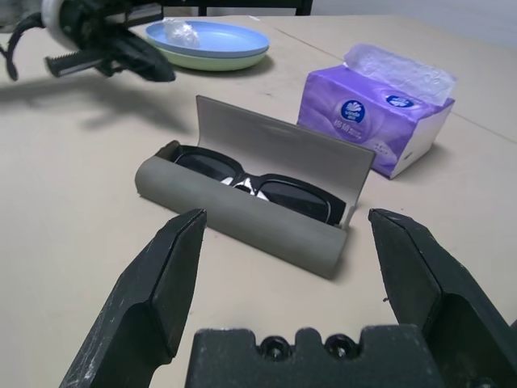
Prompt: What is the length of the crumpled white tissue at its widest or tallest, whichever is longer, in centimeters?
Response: roughly 4.7 cm

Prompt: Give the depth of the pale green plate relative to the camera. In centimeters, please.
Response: roughly 43.5 cm

